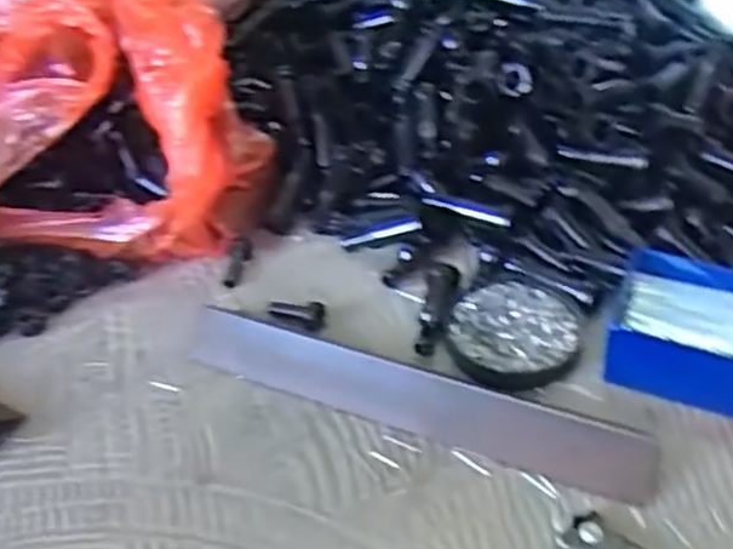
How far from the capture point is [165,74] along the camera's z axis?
1.981 ft

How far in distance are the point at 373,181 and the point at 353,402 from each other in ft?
0.653

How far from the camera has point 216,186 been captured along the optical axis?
0.590 metres

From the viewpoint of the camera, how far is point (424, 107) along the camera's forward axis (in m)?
0.633

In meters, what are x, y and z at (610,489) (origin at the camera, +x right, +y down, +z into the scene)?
(0.131, 0.115, 0.452)

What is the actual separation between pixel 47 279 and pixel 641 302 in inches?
15.53

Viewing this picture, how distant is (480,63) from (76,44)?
30.5 centimetres

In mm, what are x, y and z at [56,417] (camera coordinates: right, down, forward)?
(-184, 85, 517)

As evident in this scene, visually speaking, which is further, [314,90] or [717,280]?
[314,90]

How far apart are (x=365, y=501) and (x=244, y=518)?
0.210 feet

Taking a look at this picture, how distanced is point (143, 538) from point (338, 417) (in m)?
0.125

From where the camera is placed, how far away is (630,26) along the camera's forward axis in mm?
653

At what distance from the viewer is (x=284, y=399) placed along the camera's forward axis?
1.693ft

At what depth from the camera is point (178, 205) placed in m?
0.578

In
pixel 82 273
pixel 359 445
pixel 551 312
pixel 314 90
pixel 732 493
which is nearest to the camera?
pixel 732 493

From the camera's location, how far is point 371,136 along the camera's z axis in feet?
2.168

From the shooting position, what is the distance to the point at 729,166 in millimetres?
566

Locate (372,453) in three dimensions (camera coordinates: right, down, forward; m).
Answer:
(0.004, 0.100, 0.479)

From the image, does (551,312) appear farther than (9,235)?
No

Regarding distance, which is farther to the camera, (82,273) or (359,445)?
(82,273)

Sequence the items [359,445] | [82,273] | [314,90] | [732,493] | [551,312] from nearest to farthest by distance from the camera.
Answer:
[732,493]
[359,445]
[551,312]
[82,273]
[314,90]

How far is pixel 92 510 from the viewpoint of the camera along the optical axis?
468 mm

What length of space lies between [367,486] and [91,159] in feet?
1.233
